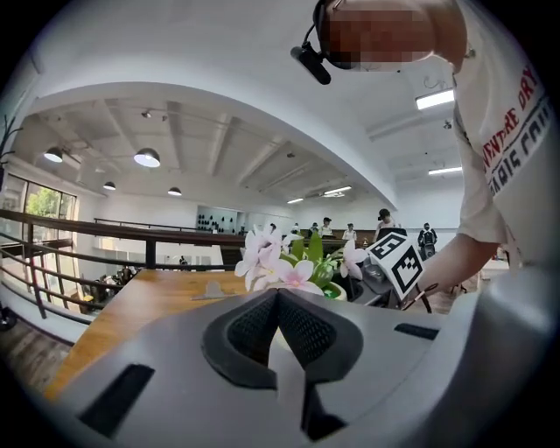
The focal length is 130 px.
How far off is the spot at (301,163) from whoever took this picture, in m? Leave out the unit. 4.44
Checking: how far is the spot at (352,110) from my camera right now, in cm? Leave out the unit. 208
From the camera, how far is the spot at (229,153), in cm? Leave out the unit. 435
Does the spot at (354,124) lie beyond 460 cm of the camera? no
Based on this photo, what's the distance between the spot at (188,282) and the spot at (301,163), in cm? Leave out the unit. 477
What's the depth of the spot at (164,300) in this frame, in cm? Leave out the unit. 34
